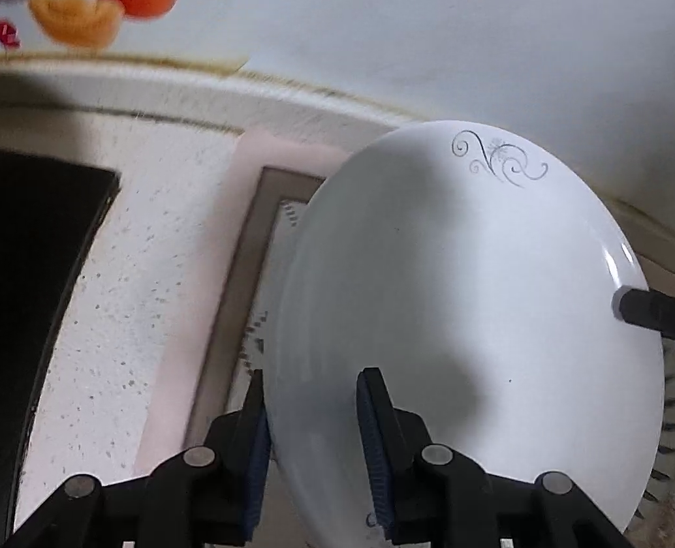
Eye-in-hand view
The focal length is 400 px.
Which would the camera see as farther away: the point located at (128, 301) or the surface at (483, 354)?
the point located at (128, 301)

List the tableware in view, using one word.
Plate

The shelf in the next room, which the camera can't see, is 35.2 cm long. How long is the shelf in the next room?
The shelf in the next room is 35.2 cm long.

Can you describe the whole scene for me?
A white plate with a grey swirl design is held up at an angle by the black gripper. Behind it is a speckled white surface with a pinkish and grey-brown bordered piece on it and a black object at the left. A pale wall with part of a colourful fruit picture is at the top.

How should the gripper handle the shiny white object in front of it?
Grip it gently but securely by the rim, since it looks smooth and could slip or chip.

